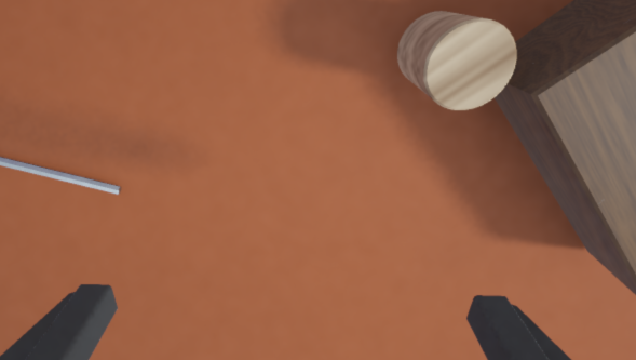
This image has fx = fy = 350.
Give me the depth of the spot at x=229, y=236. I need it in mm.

about 145 mm

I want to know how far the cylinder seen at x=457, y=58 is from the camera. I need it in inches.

about 3 in

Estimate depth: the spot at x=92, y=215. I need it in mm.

about 135 mm

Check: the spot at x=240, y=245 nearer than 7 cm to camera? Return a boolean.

false

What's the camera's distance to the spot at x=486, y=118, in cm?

about 13 cm

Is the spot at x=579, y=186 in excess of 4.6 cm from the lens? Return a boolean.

true

